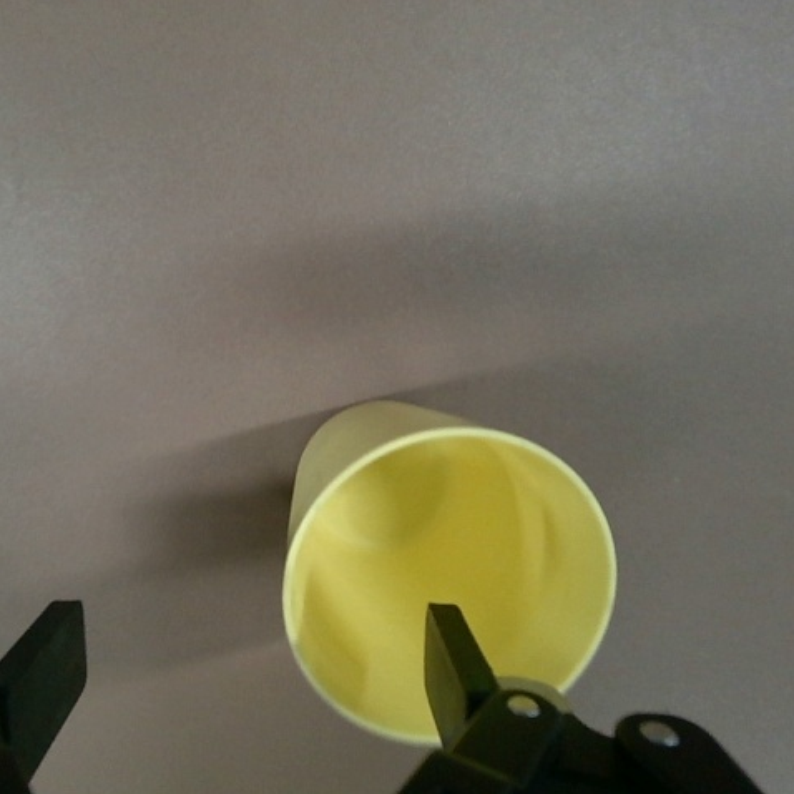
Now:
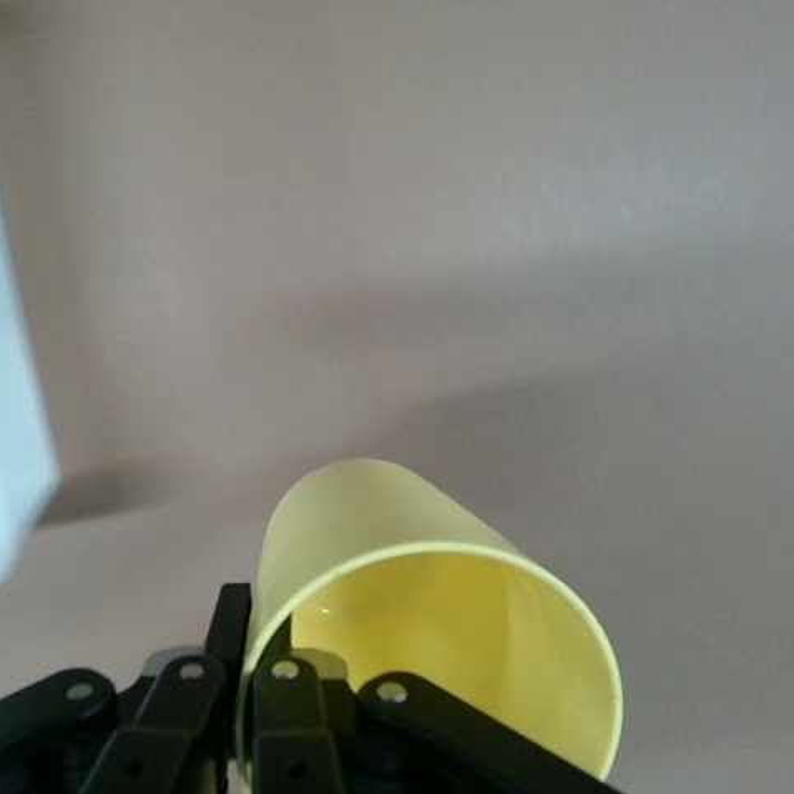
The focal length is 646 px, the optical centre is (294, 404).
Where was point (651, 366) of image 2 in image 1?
[728, 51]
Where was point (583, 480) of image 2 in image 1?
[612, 253]
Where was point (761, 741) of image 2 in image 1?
out of view
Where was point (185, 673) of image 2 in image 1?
on the gripper
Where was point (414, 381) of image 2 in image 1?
[326, 82]
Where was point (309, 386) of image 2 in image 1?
[149, 93]
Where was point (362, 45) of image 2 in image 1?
out of view
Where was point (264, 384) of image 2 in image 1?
[73, 92]
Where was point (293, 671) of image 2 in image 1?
on the gripper
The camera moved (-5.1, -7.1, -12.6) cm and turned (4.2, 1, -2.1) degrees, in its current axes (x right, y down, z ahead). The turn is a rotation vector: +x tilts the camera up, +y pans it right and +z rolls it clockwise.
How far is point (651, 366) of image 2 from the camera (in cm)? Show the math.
In image 1: (728, 51)
Lens distortion: small
Without the rotation = (728, 51) rotated by (-4.2, -1, 2.1) degrees = (708, 129)
Parallax in y = 129 - 366 = -237 px
Pixels from centre = 129 - 404 = -275 px
Depth = (focal length * move down - pixels from centre * move ahead) / parallax = (646 * (-7.1) - (-275) * (-12.6)) / (-237) = (-4586.6 - 3465) / (-237) = -8051.6 / (-237) = 34.0 cm
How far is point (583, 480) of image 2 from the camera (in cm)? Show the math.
In image 1: (612, 253)
Lens distortion: small
Without the rotation = (612, 253) rotated by (-4.2, -1, 2.1) degrees = (598, 314)
Parallax in y = 314 - 480 = -166 px
Pixels from centre = 314 - 404 = -90 px
Depth = (focal length * move down - pixels from centre * move ahead) / parallax = (646 * (-7.1) - (-90) * (-12.6)) / (-166) = (-4586.6 - 1134) / (-166) = -5720.6 / (-166) = 34.5 cm
